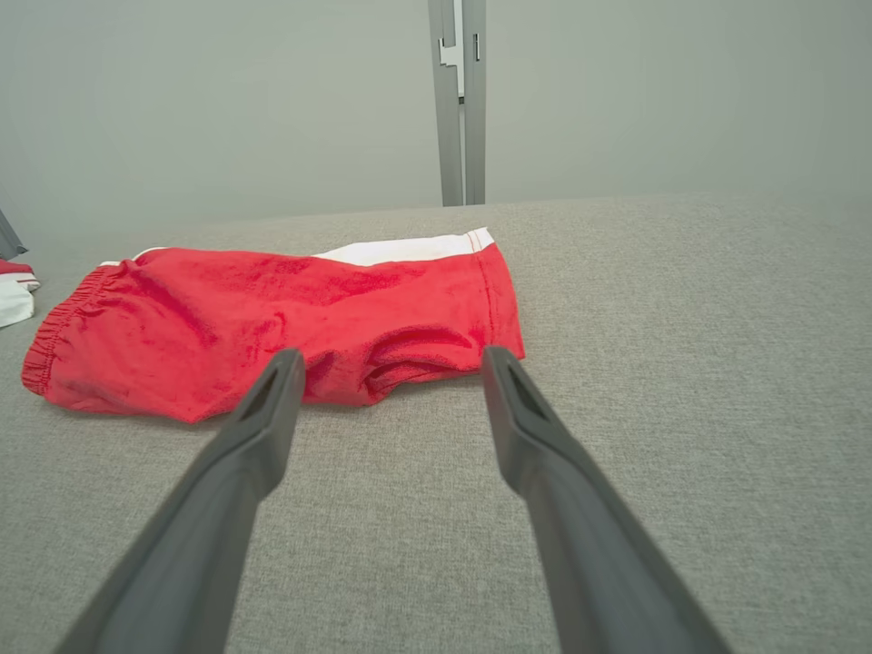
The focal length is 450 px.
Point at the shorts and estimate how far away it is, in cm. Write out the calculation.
Location: (266, 309)
Edges: (31, 344), (518, 314)
Size in the image = √((518 − 31)² + (344 − 314)²) = 488 px
Physical size ≈ 31.1 cm
Distance = focal length × physical size / size in the image = 450 × 31.1 / 488 = 28.7 cm
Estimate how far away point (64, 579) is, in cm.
21.4
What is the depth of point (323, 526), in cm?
21.0
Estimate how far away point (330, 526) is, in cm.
20.9
